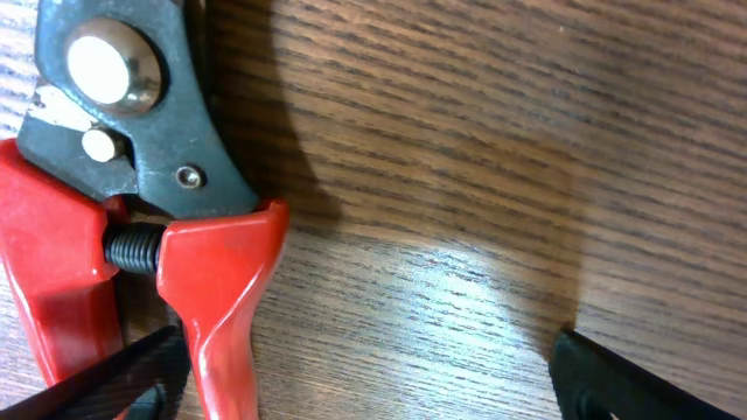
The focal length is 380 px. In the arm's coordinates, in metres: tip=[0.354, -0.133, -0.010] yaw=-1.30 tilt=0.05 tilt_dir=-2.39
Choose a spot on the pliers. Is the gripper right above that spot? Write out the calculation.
Pliers: pixel (118, 145)
Going straight down, the gripper lands at: (369, 340)
Gap right in the image ≈ -0.042 m
Gap up in the image ≈ 0.055 m
Image right, in the arm's axes = (cos(yaw), sin(yaw)) = (cos(-1.30), sin(-1.30)) = (0.267, -0.964)
Image up, in the arm's axes = (-sin(yaw), cos(yaw)) = (0.964, 0.267)
Move = gap right · image right + gap up · image up = -0.042 · (0.267, -0.964) + 0.055 · (0.964, 0.267) = (0.042, 0.055) m
New position = tip + move = (0.354, -0.133) + (0.042, 0.055) = (0.396, -0.078) m
Distance to move = √(0.042² + 0.055²) = 0.069 m
Lined up (within 0.02 m)? 0.069 ≥ 0.02, so no
